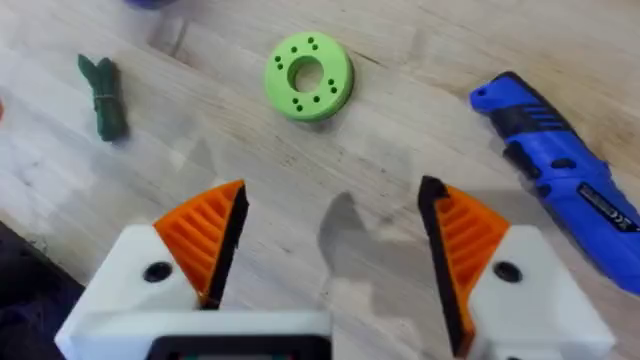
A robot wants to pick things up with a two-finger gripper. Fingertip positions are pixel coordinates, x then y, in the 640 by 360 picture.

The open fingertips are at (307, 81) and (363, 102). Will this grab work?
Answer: Yes

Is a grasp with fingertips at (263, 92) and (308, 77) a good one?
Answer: Yes

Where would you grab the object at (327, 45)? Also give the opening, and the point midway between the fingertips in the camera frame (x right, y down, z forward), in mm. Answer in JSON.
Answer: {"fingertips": [[312, 78], [350, 43]], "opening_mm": 51, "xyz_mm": [7, -116, 371]}

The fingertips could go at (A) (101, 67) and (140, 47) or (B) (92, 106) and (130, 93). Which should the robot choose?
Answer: B

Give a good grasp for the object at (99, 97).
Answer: [[90, 108], [133, 91]]

